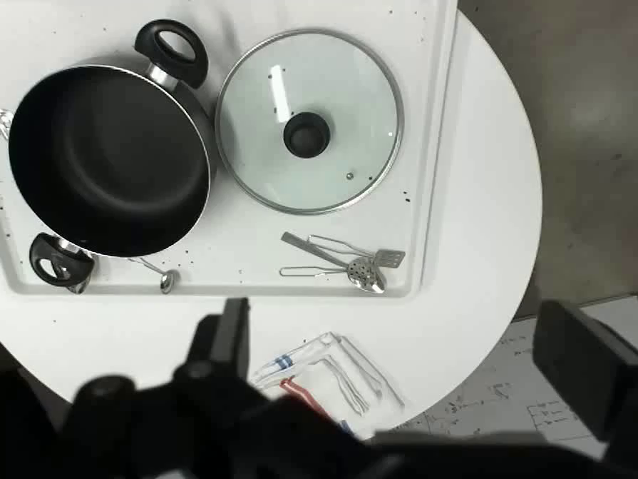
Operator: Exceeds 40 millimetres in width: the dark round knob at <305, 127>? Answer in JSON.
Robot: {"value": true}
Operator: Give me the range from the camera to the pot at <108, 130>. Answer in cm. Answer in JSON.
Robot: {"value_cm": 71.7}
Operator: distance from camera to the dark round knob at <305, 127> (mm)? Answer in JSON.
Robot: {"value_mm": 641}
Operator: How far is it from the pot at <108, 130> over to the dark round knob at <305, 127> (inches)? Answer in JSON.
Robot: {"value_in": 11.0}
